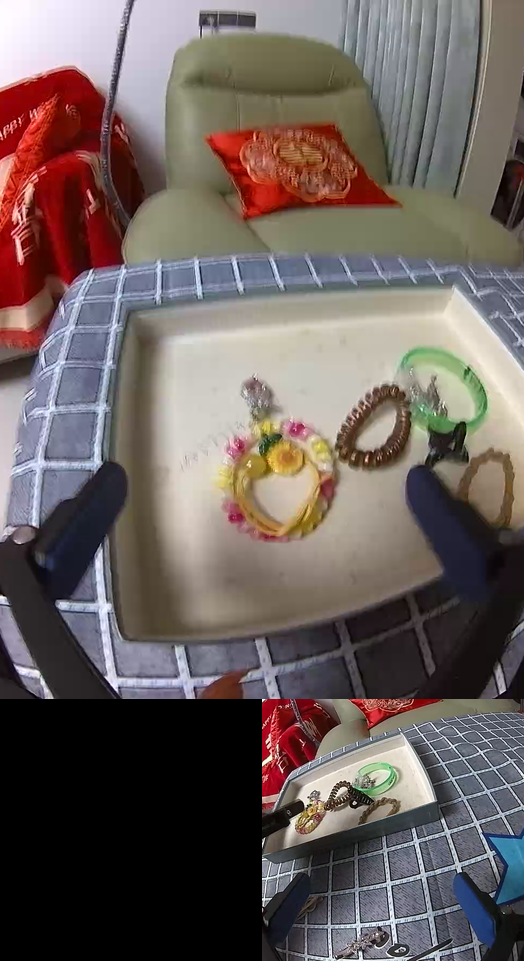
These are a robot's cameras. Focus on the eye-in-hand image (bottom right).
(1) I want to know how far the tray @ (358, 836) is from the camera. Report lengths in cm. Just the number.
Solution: 21.1
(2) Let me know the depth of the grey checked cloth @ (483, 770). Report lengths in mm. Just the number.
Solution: 232
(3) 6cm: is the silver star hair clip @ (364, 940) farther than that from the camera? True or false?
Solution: true
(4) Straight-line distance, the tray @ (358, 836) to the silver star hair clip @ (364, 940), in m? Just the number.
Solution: 0.124
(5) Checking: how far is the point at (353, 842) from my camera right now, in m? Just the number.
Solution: 0.223
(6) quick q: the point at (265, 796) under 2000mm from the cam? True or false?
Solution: true
